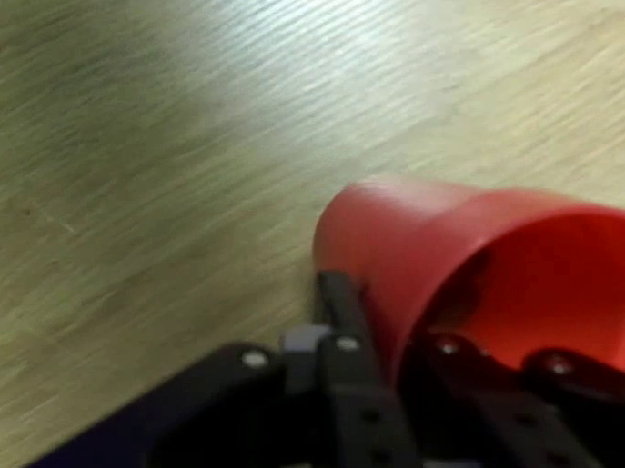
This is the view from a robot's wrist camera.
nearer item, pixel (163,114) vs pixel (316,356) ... Pixel (316,356)
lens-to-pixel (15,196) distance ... 29.4 centimeters
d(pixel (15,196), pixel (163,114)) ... 7.9 centimeters
